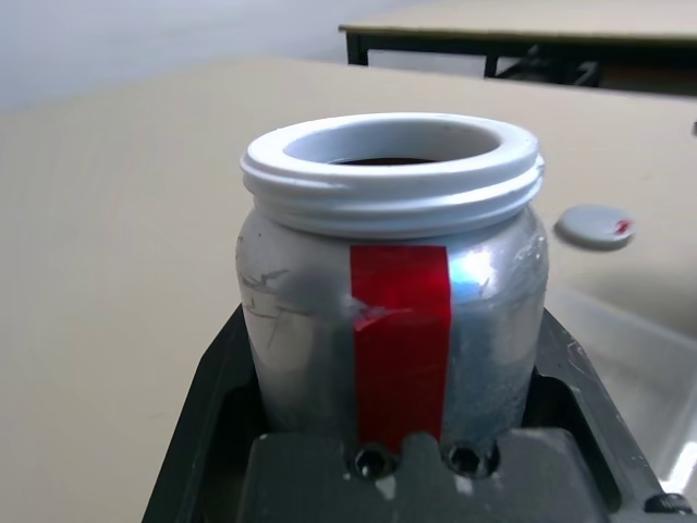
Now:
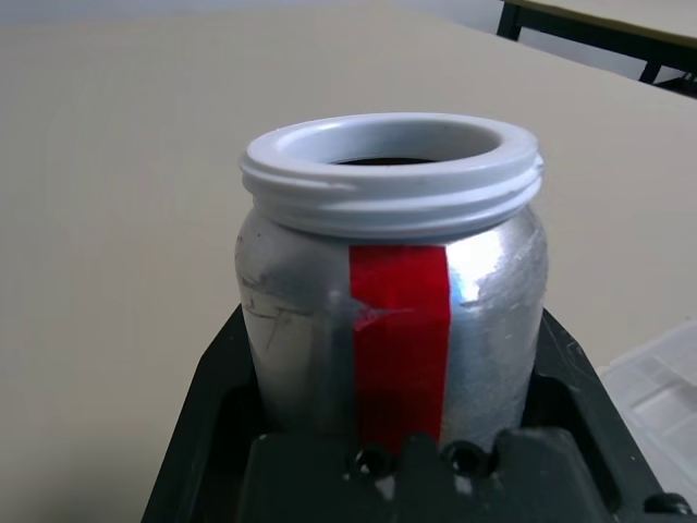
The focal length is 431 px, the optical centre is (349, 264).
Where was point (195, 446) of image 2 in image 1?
on the gripper
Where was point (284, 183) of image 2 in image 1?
moved
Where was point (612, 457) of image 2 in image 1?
on the gripper
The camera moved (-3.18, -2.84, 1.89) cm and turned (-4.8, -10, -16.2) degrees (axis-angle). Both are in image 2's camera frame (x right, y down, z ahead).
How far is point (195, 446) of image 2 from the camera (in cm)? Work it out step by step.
Same point in image 1: it moves with the camera, so can't triangulate
Estimated depth ≈ 7.1 cm
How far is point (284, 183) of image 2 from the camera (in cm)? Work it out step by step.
Same point in image 1: it moved, so can't triangulate
Estimated depth ≈ 6.7 cm
